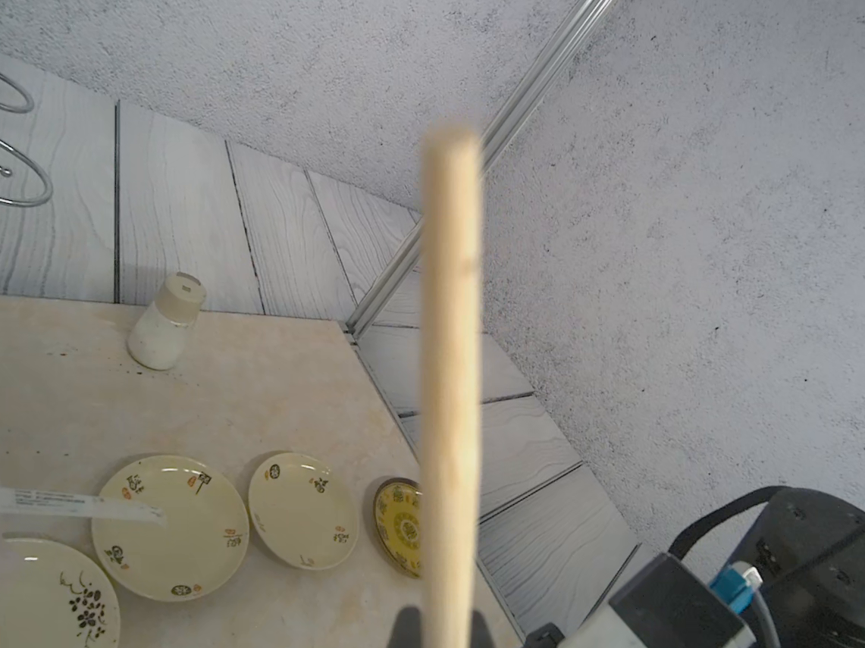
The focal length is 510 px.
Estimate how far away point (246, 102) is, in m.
0.598
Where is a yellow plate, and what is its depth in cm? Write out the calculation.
Position in the image: (399, 496)
Edge pixels: (396, 565), (397, 478)
Span in the image = sqrt((397 - 396)^2 + (565 - 478)^2) = 87 px
Actual span ≈ 11.9 cm
Depth = focal length * actual span / span in the image = 510 * 11.9 / 87 = 69.8 cm
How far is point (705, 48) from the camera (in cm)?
67.9
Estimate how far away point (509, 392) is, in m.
0.841
